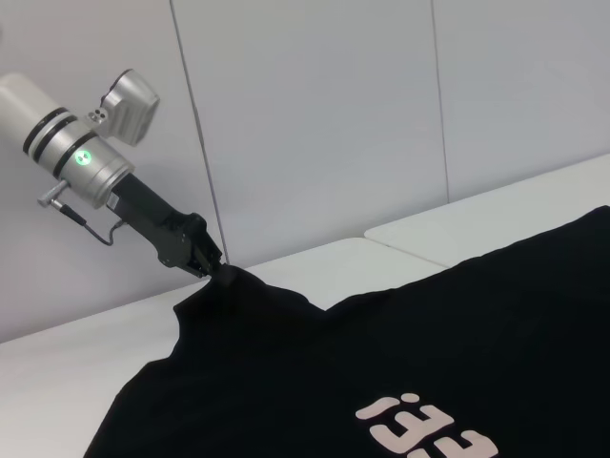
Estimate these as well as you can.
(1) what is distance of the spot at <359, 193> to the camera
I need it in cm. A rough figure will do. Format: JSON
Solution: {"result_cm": 90}
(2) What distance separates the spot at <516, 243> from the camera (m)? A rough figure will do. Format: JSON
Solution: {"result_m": 0.72}
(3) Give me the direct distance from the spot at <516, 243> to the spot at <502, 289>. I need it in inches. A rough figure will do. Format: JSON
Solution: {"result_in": 6}
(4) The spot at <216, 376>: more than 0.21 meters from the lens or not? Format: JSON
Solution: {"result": true}
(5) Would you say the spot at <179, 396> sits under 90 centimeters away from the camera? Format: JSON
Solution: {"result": true}
